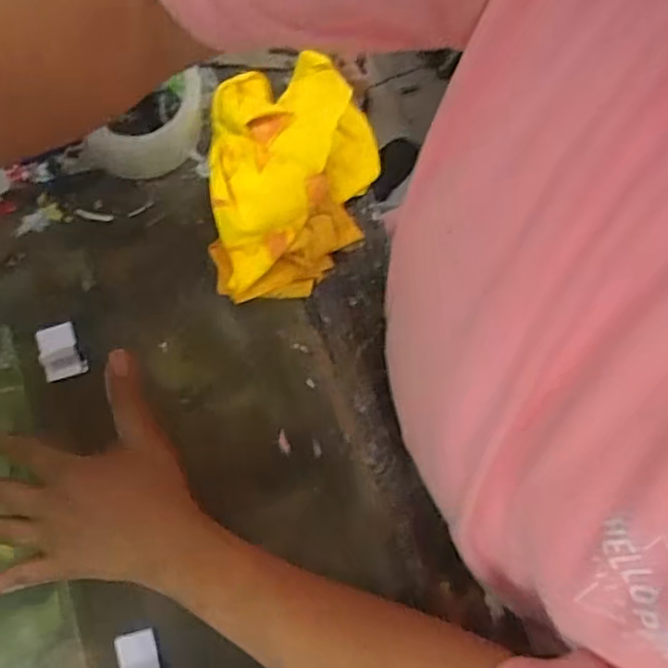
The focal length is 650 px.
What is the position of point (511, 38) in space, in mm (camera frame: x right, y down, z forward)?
(62, -108, 259)

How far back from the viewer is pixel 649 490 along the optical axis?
25.6 centimetres

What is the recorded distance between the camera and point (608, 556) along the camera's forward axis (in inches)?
10.60

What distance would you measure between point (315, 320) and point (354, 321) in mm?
31

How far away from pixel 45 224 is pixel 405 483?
33.7 cm

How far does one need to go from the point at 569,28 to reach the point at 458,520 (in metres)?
0.280

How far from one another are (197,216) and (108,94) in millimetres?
249

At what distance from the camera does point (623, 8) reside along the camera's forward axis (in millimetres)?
231

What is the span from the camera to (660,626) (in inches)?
10.18

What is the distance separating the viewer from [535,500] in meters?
0.311

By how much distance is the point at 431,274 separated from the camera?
14.29 inches

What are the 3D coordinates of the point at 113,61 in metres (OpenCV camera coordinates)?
(-0.087, -0.105, 0.245)

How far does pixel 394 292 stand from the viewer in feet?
1.430

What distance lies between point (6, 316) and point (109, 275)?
8.5 centimetres

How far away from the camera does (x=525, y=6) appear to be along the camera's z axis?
0.249 metres

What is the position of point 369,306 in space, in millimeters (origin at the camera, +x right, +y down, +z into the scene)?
(23, -20, 511)

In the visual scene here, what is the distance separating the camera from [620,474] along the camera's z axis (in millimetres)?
266

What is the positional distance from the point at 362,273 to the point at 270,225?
87 mm
